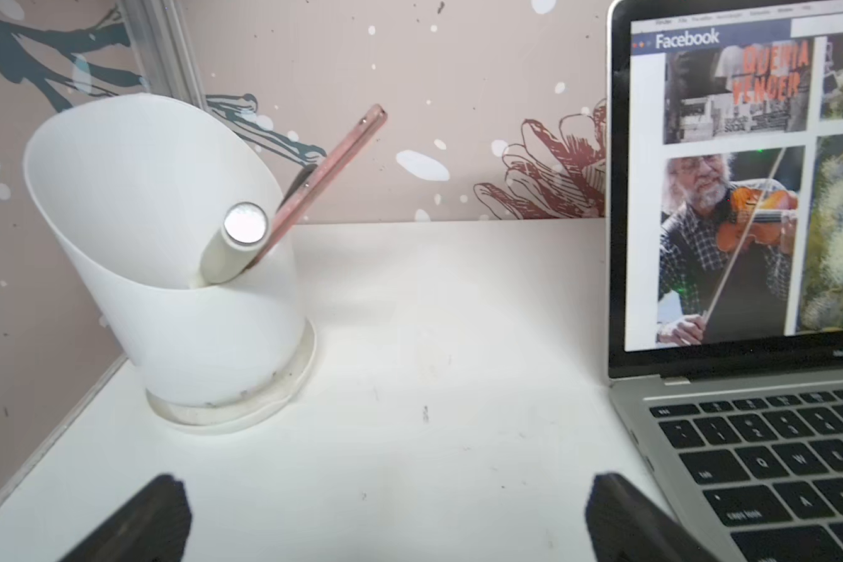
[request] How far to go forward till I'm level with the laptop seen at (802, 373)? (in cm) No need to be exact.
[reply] Approximately 14 centimeters.
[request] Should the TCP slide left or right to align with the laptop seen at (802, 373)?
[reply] Right.
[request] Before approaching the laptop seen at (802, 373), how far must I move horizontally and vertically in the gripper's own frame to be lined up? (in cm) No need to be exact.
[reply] Right 25 centimeters, then down 9 centimeters.
